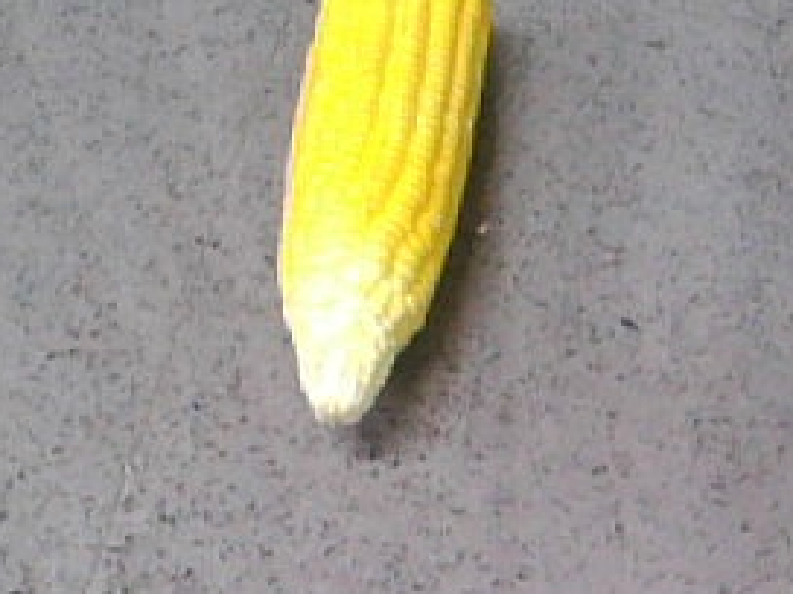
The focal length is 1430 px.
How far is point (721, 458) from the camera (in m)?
0.36
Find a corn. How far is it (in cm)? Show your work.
Position in the image: (406, 10)
Edges: (288, 160), (461, 189)
Apparent size = sqrt((461 - 288)**2 + (189 - 160)**2) = 175 px
Real size ~ 4.6 cm
Distance = focal length * real size / apparent size = 1430 * 4.6 / 175 = 37.6 cm
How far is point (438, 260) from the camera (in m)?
0.37
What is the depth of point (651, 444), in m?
0.36
